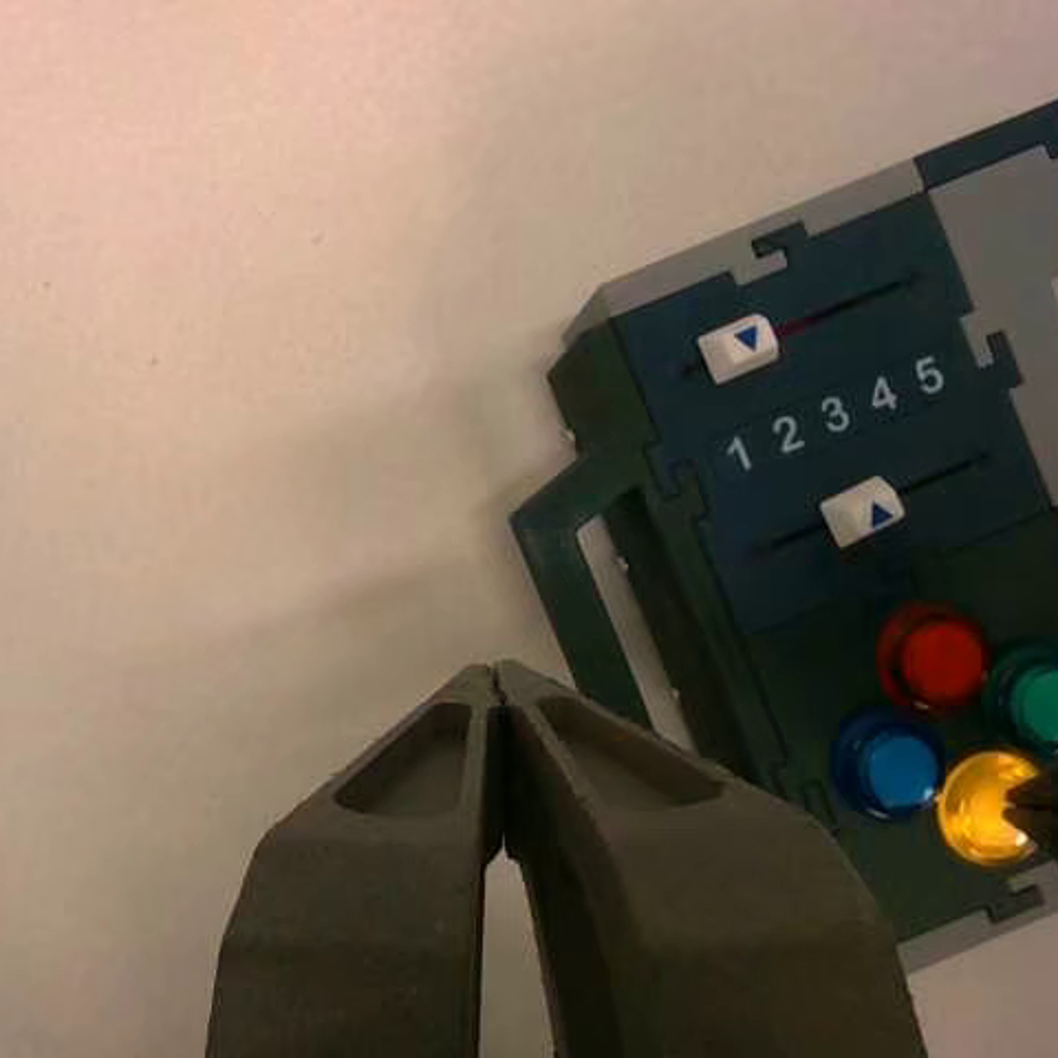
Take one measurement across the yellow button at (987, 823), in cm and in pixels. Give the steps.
True size ≈ 3.4 cm
Edge pixels: (987, 750), (987, 867)
Size in the image = 867 - 750 = 117 px
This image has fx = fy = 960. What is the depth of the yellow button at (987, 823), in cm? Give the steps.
Depth = focal length * true size / size in the image = 960 * 3.4 / 117 = 27.9 cm
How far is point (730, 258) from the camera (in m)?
0.275
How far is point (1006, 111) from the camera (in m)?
0.360
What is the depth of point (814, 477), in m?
0.276
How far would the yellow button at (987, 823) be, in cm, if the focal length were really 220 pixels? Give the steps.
Depth = focal length * true size / size in the image = 220 * 3.4 / 117 = 6.4 cm
